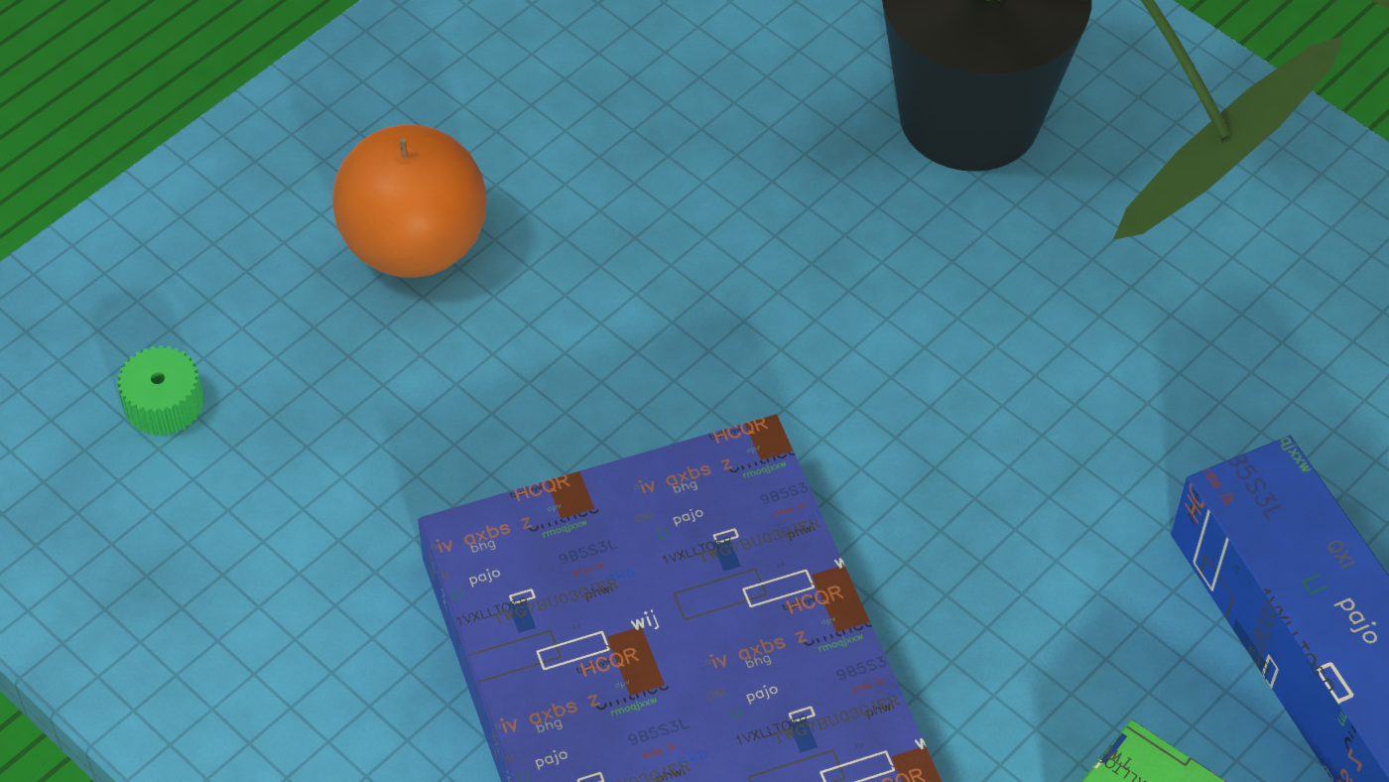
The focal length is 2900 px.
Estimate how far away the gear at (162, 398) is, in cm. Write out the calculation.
Physical span: about 3.6 cm
Edge pixels: (150, 349), (171, 432)
Span in pixels = sqrt((171 - 150)^2 + (432 - 349)^2) = 86 px
Distance from the camera = focal length * physical span / span in pixels = 2900 * 3.6 / 86 = 121.4 cm
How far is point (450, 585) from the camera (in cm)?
112.8
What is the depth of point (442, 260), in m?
1.23
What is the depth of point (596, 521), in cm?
114.5
